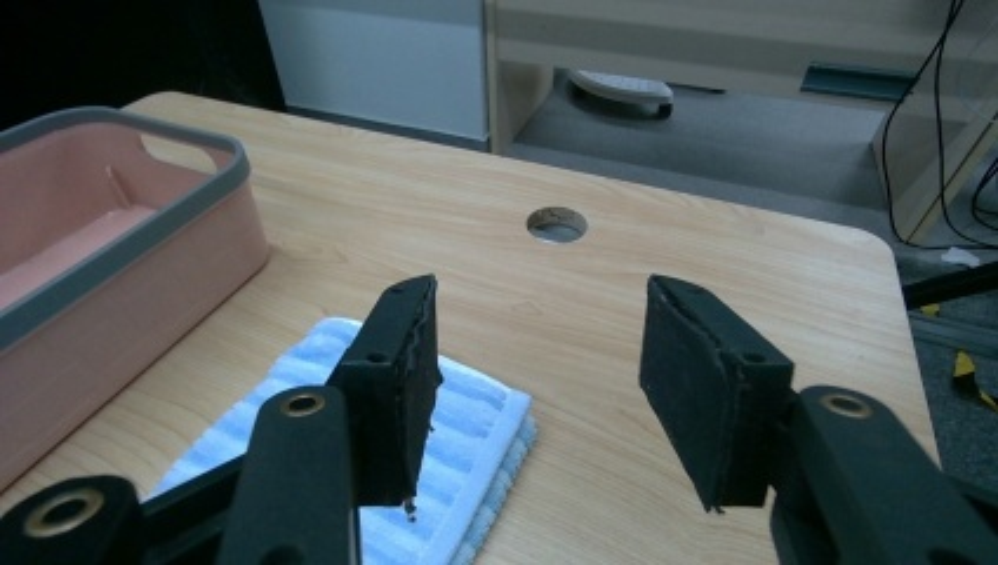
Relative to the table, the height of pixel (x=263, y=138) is 0.0 inches.
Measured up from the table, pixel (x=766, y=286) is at 0.0 inches.
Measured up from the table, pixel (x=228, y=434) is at 0.8 inches.
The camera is 9.9 inches above the table.
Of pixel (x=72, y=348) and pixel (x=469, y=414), pixel (x=72, y=348) is higher.
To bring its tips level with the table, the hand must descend 6.7 inches.
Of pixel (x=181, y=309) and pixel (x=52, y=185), pixel (x=52, y=185) is higher.
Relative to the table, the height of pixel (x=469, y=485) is 0.7 inches.
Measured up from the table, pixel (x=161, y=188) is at 1.1 inches.
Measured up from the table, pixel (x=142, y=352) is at 0.6 inches.
